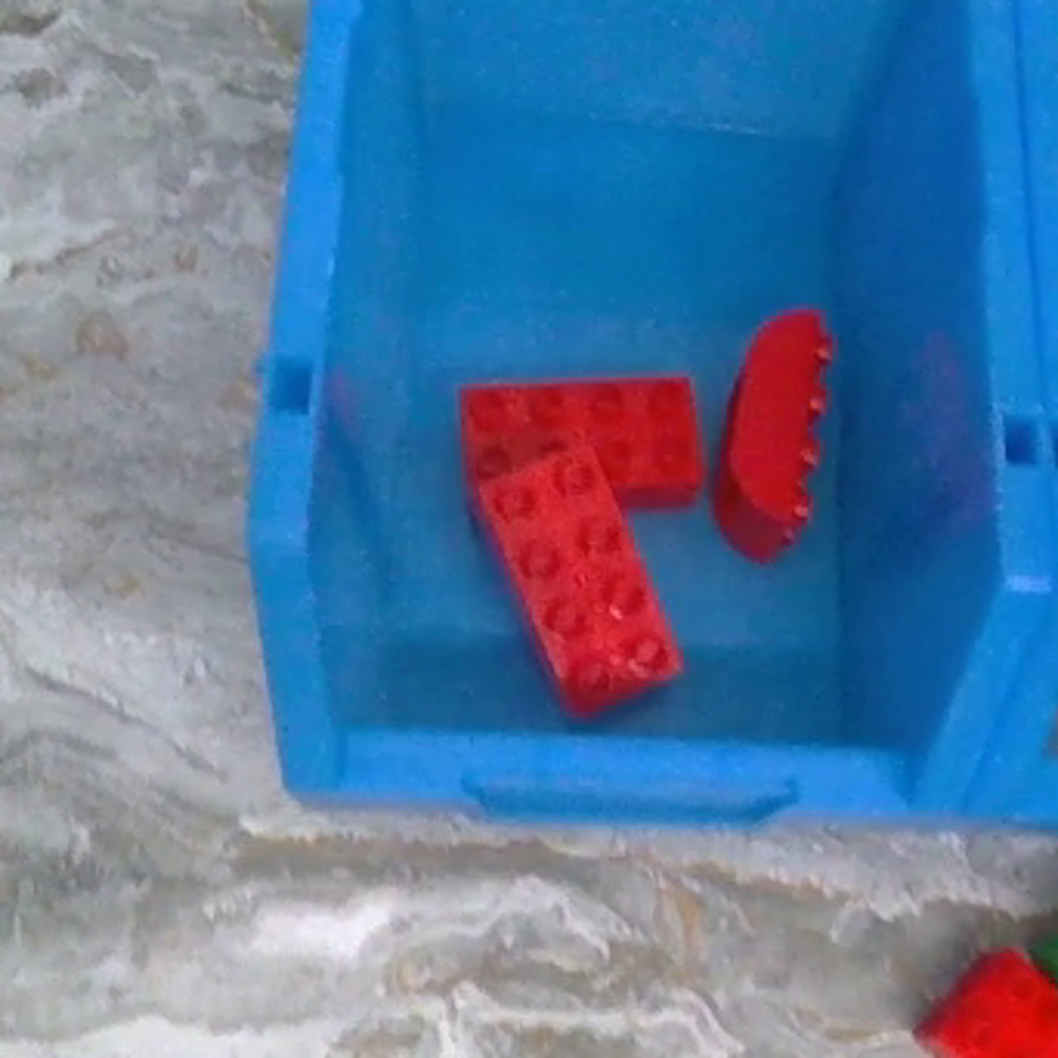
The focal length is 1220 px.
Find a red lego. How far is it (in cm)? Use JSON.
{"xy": [771, 453], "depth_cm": 31.9}
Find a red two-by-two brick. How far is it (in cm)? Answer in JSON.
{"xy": [552, 515], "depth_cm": 30.2}
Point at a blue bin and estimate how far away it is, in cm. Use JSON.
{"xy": [580, 165], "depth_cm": 36.8}
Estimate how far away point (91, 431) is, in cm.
33.2
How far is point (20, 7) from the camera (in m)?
0.36
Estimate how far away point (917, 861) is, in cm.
33.4
